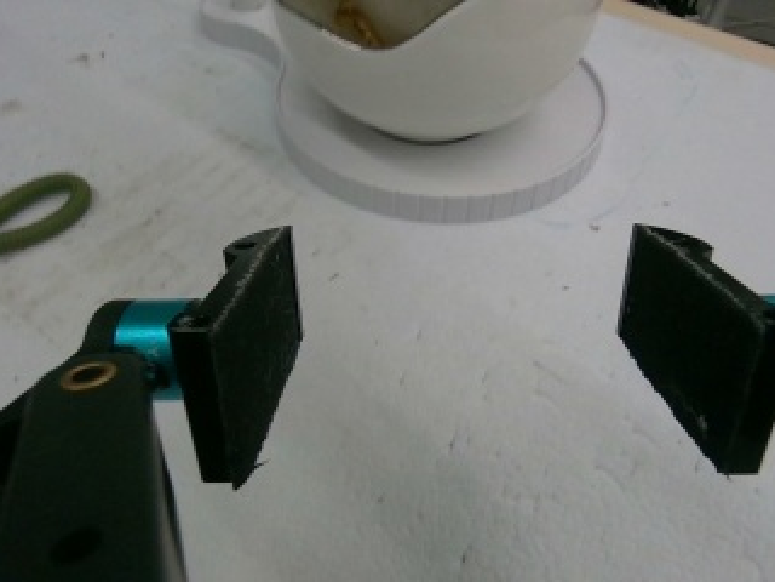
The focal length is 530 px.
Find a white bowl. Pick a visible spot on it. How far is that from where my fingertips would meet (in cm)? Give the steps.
Where the fingertips would meet: pixel (459, 321), depth ≈ 11.2 cm
White bowl: pixel (439, 88), depth ≈ 19.2 cm
Forward = object depth - fingertip depth = 19.2 - 11.2 = 8.0 cm
Right of the fingertips ≈ -0.1 cm
Down from the fingertips ≈ -8.0 cm
Straight-line distance = sqrt(forward^2 + right^2 + down^2) = sqrt(8.0^2 + (-0.1)^2 + (-8.0)^2) = 11.3 cm
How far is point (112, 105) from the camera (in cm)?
27.3
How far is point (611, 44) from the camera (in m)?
0.326
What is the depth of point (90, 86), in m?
0.284
